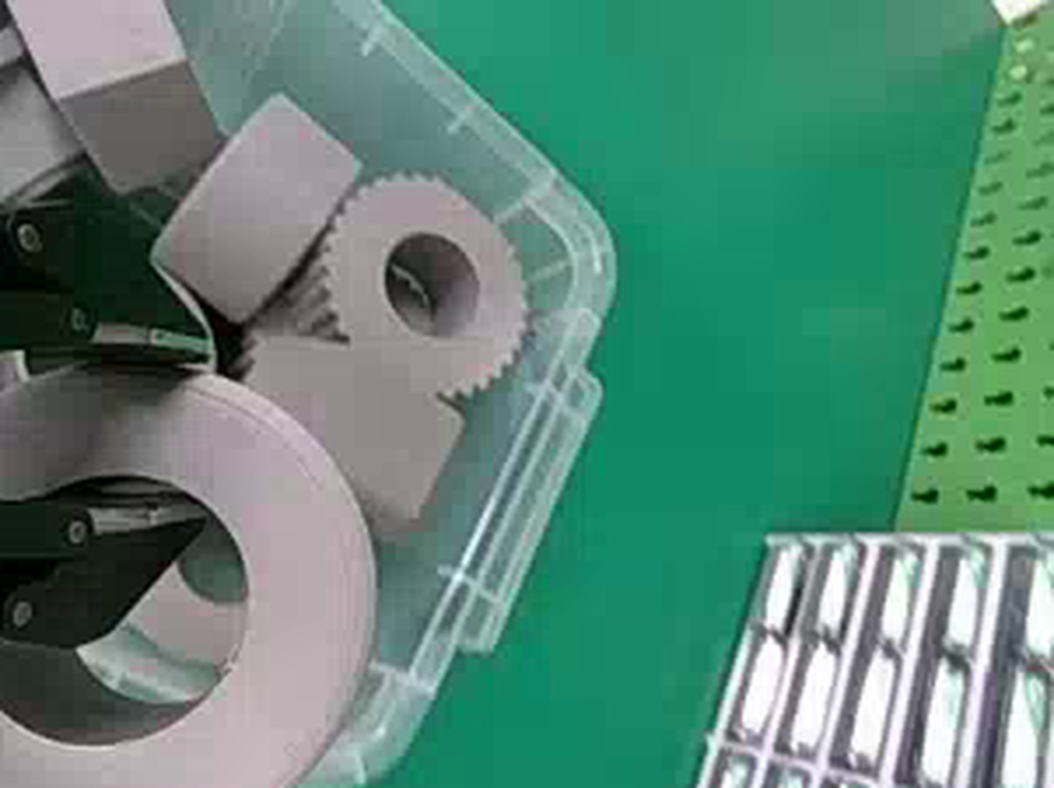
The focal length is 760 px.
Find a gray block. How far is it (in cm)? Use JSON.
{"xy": [386, 429], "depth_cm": 28.7}
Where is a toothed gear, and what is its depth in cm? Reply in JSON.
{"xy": [411, 281], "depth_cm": 39.7}
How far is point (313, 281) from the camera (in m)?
0.336
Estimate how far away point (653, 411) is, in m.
0.562
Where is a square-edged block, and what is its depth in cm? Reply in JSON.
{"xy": [257, 208], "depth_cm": 31.8}
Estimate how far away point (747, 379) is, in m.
0.624
